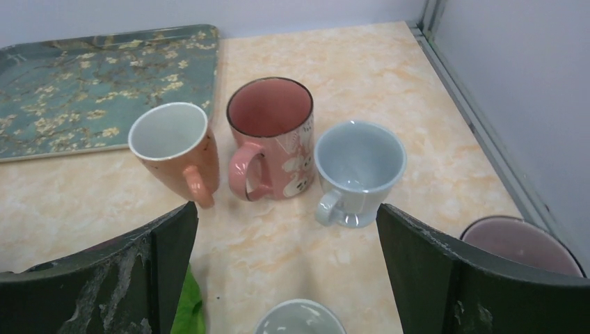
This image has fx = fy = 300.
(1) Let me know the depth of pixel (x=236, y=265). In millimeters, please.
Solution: 325 millimeters
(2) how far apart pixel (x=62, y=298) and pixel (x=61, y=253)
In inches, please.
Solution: 14.4 inches
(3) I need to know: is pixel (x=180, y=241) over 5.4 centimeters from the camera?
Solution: yes
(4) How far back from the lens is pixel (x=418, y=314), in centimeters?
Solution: 10.2 centimeters
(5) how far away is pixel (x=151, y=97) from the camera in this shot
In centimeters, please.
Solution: 49.0 centimeters
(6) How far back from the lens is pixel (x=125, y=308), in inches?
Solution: 3.3 inches
